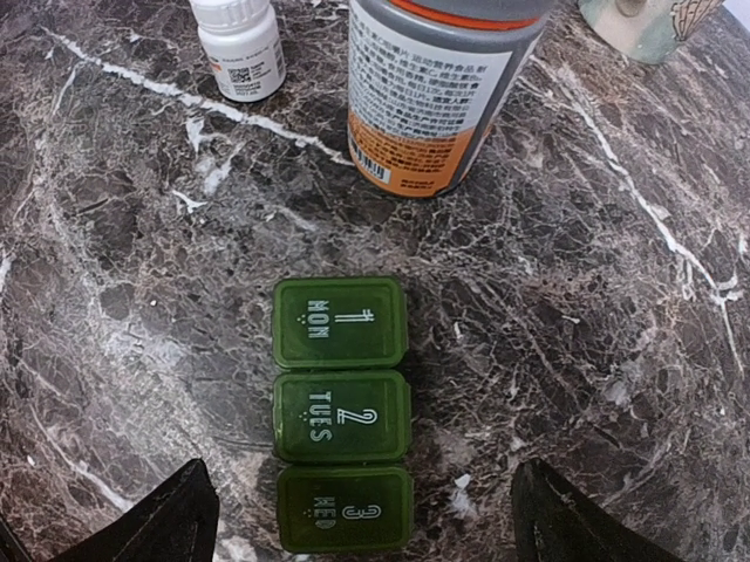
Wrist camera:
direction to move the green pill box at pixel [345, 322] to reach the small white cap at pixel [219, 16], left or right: left
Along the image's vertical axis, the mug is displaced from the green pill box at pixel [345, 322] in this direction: up.
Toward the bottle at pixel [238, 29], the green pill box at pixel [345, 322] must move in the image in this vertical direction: up.
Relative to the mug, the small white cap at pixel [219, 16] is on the left in the image.
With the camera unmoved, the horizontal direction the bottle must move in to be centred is right.
